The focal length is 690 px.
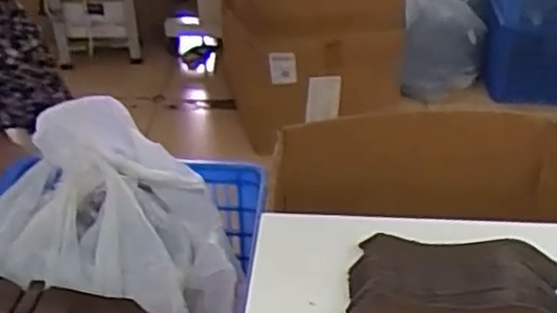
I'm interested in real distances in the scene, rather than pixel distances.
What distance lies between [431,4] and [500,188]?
1575 mm

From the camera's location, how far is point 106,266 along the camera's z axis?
0.917 metres

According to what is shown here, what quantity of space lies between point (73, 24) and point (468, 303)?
7.196ft

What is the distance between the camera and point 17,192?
0.964 metres

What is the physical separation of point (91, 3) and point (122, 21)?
0.119 metres

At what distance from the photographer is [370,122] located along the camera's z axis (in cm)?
114.1

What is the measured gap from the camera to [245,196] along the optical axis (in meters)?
1.114

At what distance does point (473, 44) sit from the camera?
8.486 ft

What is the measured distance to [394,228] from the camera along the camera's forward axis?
2.152ft

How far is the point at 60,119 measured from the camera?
99.9 centimetres

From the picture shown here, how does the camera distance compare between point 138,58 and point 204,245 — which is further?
point 138,58

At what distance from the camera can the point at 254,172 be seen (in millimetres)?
1086

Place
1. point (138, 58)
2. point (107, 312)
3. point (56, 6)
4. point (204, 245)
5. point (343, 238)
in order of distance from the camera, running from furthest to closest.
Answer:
point (138, 58)
point (56, 6)
point (204, 245)
point (107, 312)
point (343, 238)

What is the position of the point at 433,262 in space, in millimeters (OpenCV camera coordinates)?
(134, 92, 595)

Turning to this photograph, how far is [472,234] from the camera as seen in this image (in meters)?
0.638

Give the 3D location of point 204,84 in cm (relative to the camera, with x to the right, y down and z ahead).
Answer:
(-28.4, -27.9, 271.4)

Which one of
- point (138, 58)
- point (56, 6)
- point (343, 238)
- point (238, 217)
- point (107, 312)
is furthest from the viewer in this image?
point (138, 58)

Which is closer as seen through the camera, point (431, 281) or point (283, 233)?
point (431, 281)

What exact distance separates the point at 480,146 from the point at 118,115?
1.933ft

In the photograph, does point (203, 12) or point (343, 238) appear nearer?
point (343, 238)

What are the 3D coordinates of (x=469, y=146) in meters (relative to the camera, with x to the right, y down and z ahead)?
(0.324, -0.017, 1.160)

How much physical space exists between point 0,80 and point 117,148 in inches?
13.34

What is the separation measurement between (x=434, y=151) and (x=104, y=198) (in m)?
0.539
